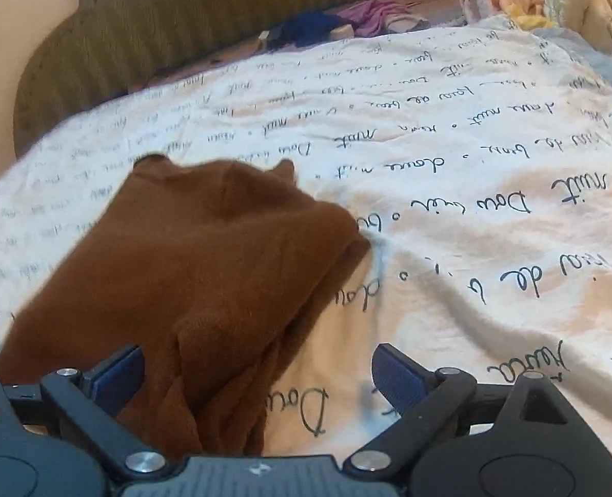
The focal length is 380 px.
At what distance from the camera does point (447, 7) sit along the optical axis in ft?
3.637

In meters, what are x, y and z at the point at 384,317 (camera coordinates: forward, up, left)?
(0.195, -0.036, -0.041)

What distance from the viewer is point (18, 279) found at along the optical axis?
328 millimetres

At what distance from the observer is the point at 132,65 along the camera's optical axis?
1.045m

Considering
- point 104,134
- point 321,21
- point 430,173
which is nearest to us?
point 430,173

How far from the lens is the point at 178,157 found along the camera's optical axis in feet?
1.452

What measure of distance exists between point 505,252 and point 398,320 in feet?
0.246

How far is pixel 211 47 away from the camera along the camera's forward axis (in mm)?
1177

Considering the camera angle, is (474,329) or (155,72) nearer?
(474,329)

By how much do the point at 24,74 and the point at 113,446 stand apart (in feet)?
4.171

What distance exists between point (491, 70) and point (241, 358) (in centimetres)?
42.6

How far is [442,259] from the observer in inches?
8.17

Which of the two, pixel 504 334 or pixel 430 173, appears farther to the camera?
pixel 430 173

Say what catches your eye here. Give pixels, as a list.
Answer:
- folded brown knit garment [209, 275]

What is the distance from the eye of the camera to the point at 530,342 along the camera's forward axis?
0.153 metres

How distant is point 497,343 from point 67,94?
125.5 cm

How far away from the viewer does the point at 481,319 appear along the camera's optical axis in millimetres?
173

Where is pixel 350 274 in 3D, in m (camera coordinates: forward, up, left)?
(0.221, -0.015, -0.026)
